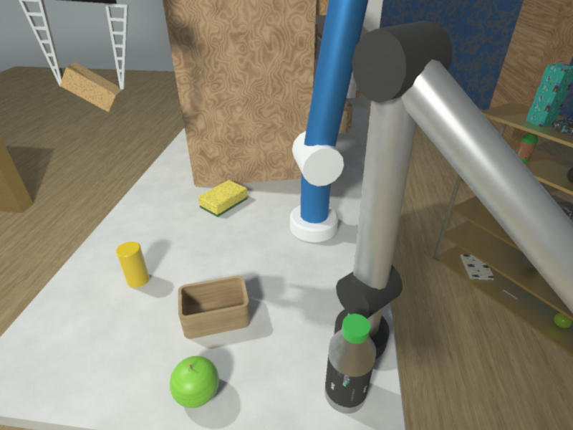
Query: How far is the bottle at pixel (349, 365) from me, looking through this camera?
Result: 416 millimeters
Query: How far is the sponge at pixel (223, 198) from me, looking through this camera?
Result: 821 millimeters
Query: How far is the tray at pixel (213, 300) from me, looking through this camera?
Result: 619 millimeters
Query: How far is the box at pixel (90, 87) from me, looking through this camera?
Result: 521 millimeters
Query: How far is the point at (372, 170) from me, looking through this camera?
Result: 381 millimeters
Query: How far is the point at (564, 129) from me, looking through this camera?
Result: 1380 millimeters
